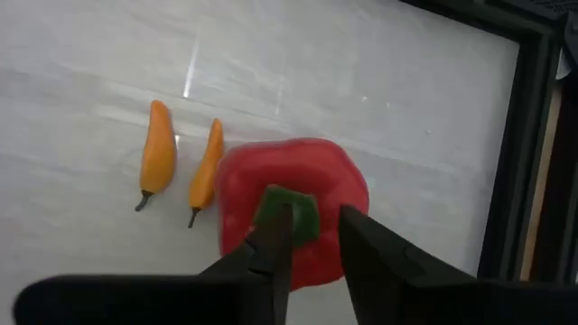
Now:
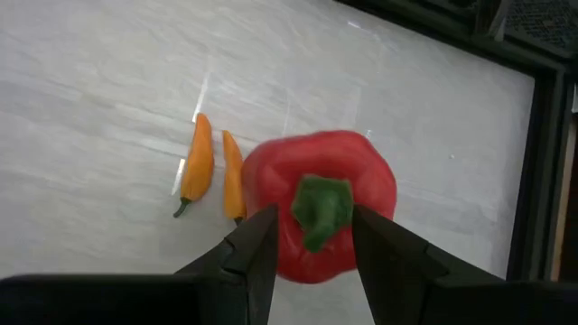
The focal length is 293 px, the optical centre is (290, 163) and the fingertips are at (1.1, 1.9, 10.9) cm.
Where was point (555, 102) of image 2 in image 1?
[539, 68]
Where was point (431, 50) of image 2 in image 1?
[418, 19]
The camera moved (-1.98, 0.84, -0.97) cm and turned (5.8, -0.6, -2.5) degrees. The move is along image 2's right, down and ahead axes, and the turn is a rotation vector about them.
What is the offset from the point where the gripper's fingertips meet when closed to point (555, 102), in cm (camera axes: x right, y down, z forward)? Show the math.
In image 1: (539, 68)
Lens distortion: small
Without the rotation = (539, 68) rotated by (-5.8, 0.6, 2.5) degrees = (541, 110)
Parallax in x = 541 − 555 = -14 px
Pixels from centre = 541 − 290 = 251 px
Depth = (focal length × move right − pixels from centre × move ahead) / parallax = (293 × (-1.98) − 251 × (-0.97)) / (-14) = (-580.14 − (-243.47)) / (-14) = -336.67 / (-14) = 24.0 cm
Right of the camera ≈ 22.1 cm
Down from the camera ≈ -5.1 cm
From the fingertips = (right, down, depth) − fingertips = (22.1, -5.1, 24.0) − (1.1, 1.9, 10.9) = (21.0, -7.0, 13.1) cm
Between the fingers? no
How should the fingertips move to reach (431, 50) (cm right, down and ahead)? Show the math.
In image 1: (418, 19)
Lens distortion: small
Without the rotation = (418, 19) rotated by (-5.8, 0.6, 2.5) degrees = (422, 59)
Parallax in x = 422 − 431 = -9 px, too small to triangulate
Depth ≈ 23.2 cm
Right of the camera ≈ 11.3 cm
Down from the camera ≈ -9.1 cm
From the fingertips = (right, down, depth) − fingertips = (11.3, -9.1, 23.2) − (1.1, 1.9, 10.9) = (10.2, -11.0, 12.3) cm
Between the fingers? no
